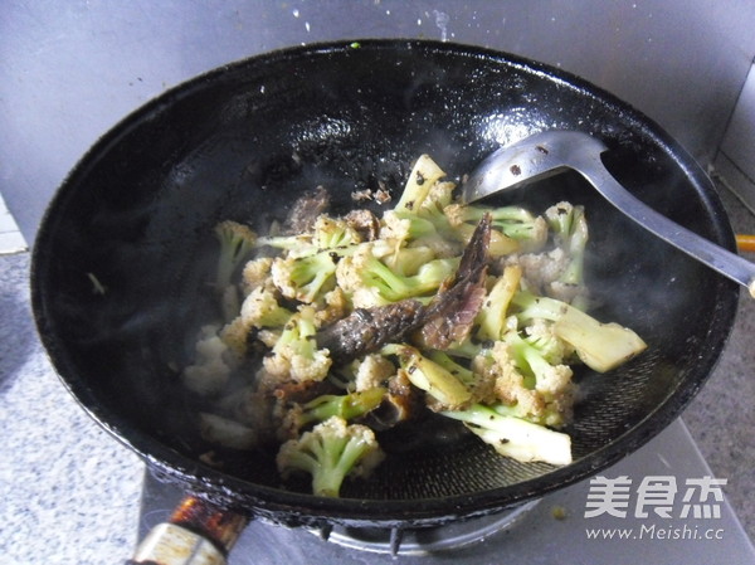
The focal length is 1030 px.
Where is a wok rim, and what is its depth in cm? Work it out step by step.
Position in the image: (378, 507)
Edge pixels: (55, 371), (735, 286)
Size in the image = √((735 − 55)² + (371 − 286)²) = 685 px
Real size ≈ 27.3 cm
Distance from the camera = focal length × real size / size in the image = 1030 × 27.3 / 685 = 41.0 cm
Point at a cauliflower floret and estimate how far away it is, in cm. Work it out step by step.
Position in the image: (298, 351)
Edge pixels: (295, 380), (303, 307)
Size in the image = √((303 − 295)² + (380 − 307)²) = 73 px
Real size ≈ 3.5 cm
Distance from the camera = focal length × real size / size in the image = 1030 × 3.5 / 73 = 49.4 cm
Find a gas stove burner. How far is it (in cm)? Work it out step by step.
Position in the image: (425, 535)
Edge pixels: (312, 532), (536, 505)
Size in the image = √((536 − 312)² + (532 − 505)²) = 226 px
Real size ≈ 11.2 cm
Distance from the camera = focal length × real size / size in the image = 1030 × 11.2 / 226 = 51.0 cm
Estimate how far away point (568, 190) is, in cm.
56.4
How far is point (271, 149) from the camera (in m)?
0.572
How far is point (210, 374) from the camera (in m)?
0.499
